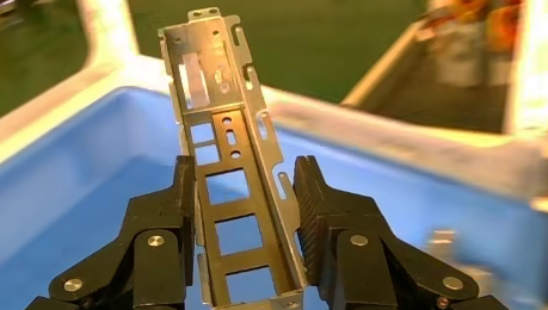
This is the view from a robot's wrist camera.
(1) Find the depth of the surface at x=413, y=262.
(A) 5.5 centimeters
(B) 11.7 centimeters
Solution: B
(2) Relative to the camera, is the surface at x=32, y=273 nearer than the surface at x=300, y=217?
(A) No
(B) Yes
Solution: A
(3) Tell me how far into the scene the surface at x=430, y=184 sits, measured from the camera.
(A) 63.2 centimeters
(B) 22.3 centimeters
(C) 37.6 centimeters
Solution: C
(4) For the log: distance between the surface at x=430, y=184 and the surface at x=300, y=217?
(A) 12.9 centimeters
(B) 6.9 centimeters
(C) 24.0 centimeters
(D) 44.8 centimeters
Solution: C
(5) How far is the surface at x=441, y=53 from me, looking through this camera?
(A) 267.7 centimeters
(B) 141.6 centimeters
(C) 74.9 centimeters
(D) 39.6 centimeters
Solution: B
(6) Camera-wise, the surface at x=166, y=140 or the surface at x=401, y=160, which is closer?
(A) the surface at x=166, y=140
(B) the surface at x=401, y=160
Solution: B
